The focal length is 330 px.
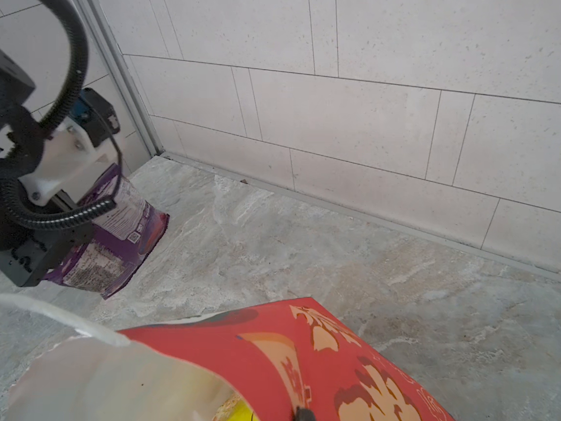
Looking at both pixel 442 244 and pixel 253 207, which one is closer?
pixel 442 244

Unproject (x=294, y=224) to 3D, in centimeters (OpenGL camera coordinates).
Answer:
(2.3, -2.5, -55.9)

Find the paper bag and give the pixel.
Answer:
[373,384]

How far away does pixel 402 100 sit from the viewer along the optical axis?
433mm

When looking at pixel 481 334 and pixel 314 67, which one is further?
pixel 314 67

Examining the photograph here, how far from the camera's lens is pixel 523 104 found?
35.8 centimetres

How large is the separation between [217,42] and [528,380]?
1.976 ft

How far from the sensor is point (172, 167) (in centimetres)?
75.2

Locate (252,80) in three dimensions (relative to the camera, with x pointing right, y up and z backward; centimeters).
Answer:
(-4.5, 19.5, -56.0)

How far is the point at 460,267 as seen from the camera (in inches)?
17.40

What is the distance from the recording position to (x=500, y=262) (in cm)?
43.7

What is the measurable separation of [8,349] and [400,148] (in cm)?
62.2

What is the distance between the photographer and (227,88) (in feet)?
1.986

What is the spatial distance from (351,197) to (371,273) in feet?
0.528

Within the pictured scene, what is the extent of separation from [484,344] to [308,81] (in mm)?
400

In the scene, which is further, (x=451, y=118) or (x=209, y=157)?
(x=209, y=157)

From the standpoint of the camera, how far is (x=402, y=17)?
0.382 metres

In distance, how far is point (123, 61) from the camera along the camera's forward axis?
2.394 ft
